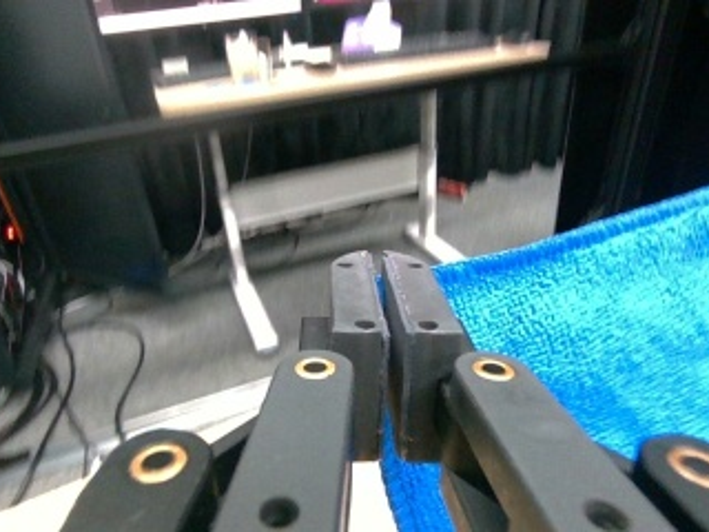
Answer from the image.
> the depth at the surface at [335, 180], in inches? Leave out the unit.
66.4
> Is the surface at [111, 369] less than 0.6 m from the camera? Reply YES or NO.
NO.
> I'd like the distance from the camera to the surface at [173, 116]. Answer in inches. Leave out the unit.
34.4
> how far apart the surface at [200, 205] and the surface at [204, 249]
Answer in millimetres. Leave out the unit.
182
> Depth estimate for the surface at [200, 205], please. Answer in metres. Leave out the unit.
1.852
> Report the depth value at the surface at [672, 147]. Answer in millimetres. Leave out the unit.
1371
